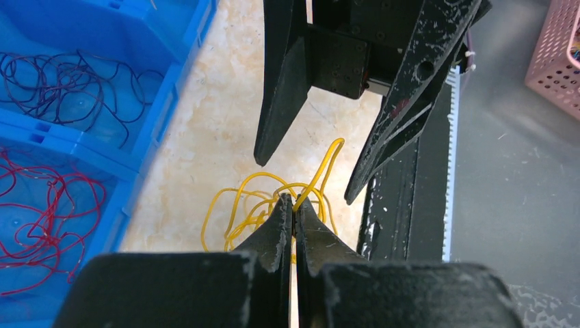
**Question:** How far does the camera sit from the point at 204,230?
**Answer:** 0.356 metres

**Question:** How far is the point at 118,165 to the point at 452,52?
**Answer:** 0.292 metres

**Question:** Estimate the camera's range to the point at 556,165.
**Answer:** 0.500 metres

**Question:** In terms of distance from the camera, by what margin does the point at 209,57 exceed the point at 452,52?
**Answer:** 0.283 metres

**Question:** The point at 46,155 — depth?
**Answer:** 0.270 metres

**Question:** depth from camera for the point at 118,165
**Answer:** 0.286 metres

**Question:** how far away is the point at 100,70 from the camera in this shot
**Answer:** 0.380 metres

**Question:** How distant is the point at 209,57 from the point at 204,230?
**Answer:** 0.247 metres

